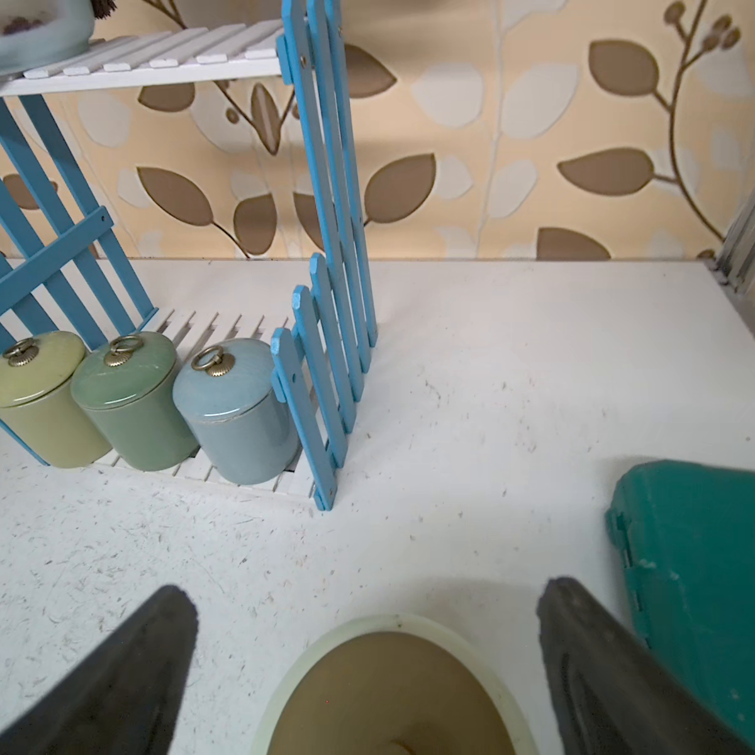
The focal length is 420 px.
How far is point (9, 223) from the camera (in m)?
0.360
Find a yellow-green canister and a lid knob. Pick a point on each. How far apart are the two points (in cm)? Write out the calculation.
Yellow-green canister: at (29, 375), depth ~ 32.9 cm
Lid knob: at (213, 360), depth ~ 30.5 cm
Gap across the image ~ 15.3 cm
Depth gap = 32.9 - 30.5 = 2.4 cm
Straight-line distance = sqrt(gap across the image**2 + depth gap**2) = sqrt(15.3**2 + 2.4**2) = 15.5 cm
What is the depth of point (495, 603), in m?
0.290
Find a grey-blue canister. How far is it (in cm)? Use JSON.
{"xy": [238, 420], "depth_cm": 29.7}
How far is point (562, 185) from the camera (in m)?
0.526
